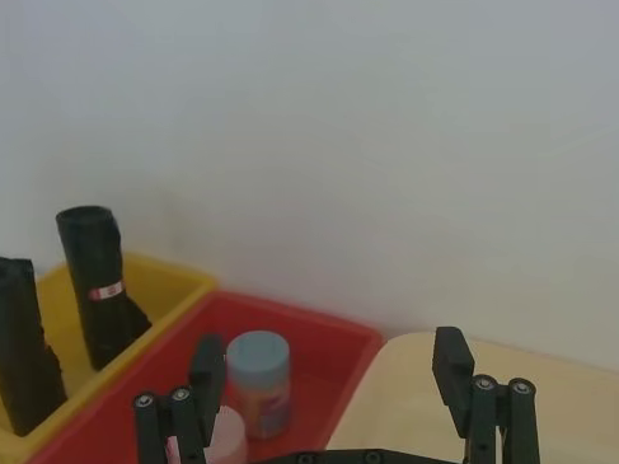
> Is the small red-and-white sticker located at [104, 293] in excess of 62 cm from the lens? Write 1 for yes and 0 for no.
0
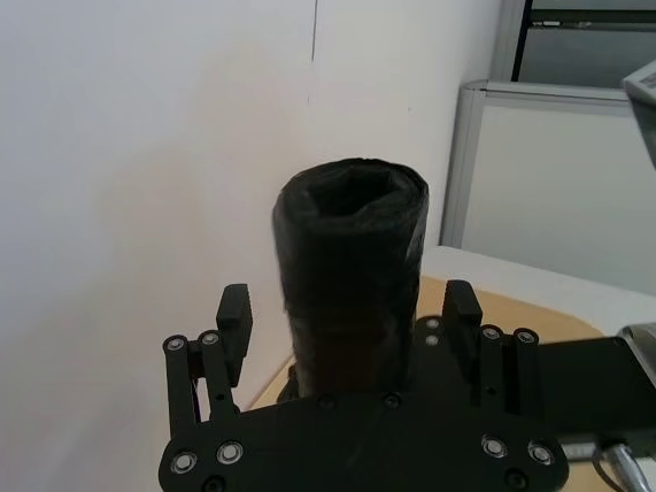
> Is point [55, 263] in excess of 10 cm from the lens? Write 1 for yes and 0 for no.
1
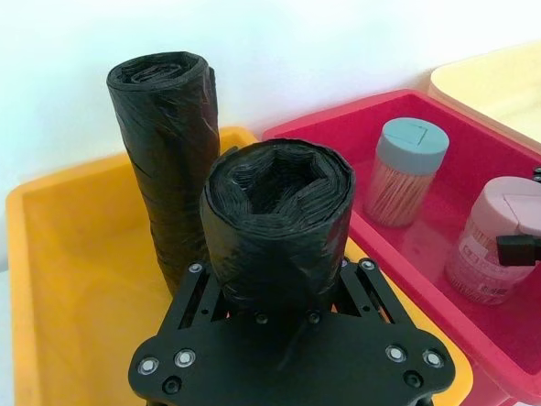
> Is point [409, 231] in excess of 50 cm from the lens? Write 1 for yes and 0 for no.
0
